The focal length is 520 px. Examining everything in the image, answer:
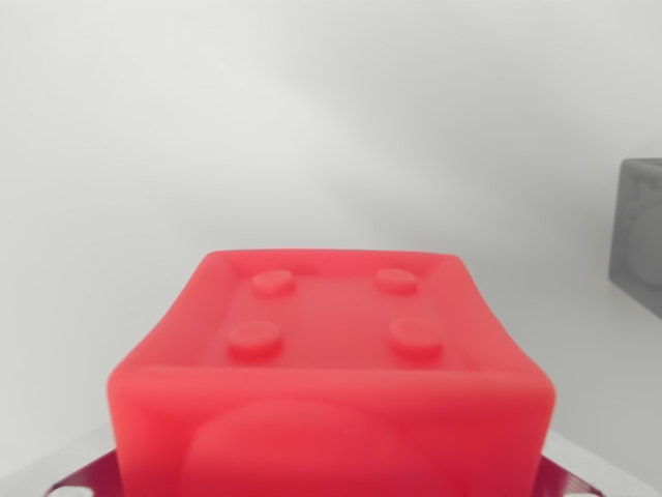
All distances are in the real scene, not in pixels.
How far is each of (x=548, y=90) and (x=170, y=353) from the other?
192 mm

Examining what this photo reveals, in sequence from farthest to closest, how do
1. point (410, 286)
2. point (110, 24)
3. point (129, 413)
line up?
point (110, 24), point (410, 286), point (129, 413)

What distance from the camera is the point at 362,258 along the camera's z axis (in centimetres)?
10.2

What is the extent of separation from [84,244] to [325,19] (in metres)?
0.139

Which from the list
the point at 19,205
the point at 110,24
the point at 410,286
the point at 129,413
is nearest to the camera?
the point at 129,413

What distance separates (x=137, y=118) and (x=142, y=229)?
0.047 metres

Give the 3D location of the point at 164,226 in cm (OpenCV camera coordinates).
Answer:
(-7.5, -1.0, 22.7)

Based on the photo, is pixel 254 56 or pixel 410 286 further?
pixel 254 56

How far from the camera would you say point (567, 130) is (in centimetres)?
21.5

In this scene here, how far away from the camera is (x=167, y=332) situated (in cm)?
7.5

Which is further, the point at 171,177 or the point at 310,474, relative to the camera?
the point at 171,177

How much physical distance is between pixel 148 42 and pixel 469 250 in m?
0.156

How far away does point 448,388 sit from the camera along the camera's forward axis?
0.066 meters

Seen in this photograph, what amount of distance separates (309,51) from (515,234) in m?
0.115

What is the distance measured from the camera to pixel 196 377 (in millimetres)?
66

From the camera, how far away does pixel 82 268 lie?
23.3 centimetres

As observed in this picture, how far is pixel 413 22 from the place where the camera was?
0.669ft

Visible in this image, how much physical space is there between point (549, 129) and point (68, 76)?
19.5 cm

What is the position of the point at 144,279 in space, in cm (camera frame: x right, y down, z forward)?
(-8.7, 1.3, 23.4)

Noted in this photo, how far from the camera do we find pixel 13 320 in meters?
0.240

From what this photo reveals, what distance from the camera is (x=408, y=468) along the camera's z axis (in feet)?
0.230

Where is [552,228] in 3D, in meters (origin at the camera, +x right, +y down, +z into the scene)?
(0.092, -0.009, 0.226)

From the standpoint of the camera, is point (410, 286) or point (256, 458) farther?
point (410, 286)
